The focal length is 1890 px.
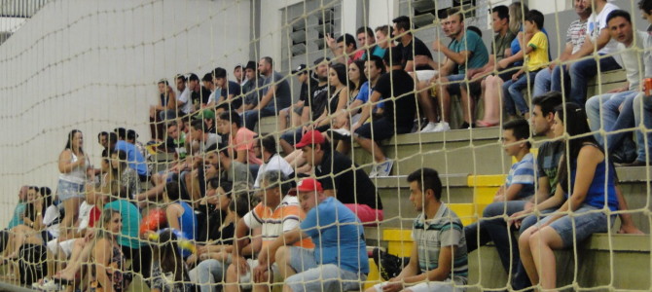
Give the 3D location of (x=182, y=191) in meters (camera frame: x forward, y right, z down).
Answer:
(13.70, -1.04, 0.33)

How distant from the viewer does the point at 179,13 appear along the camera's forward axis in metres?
19.0

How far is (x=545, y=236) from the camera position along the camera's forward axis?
7.83 metres

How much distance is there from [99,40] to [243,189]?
683 cm

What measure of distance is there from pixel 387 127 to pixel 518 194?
362cm

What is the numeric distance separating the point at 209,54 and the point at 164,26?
134 centimetres

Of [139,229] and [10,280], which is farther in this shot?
[10,280]

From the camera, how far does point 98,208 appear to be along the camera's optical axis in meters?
14.2

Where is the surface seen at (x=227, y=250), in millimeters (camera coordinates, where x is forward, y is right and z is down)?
(11412, -596, 632)

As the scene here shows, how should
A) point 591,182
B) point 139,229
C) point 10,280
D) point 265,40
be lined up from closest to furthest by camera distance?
point 591,182 < point 139,229 < point 10,280 < point 265,40

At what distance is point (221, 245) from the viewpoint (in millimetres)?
11374

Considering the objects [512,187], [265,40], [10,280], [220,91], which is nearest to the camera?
[512,187]

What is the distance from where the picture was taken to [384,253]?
1013 cm

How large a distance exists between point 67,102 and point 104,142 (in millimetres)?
1063

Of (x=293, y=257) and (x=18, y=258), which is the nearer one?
(x=293, y=257)

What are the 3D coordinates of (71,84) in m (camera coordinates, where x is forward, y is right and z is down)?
(17.72, -2.39, -0.58)

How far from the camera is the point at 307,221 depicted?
9875 mm

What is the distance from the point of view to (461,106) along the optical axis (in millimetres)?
13310

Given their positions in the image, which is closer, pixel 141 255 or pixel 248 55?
pixel 141 255

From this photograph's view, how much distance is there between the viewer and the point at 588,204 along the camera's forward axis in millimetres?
7894

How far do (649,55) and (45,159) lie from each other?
29.1 ft

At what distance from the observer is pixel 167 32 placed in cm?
1986

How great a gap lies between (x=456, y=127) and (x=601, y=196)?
18.5 ft
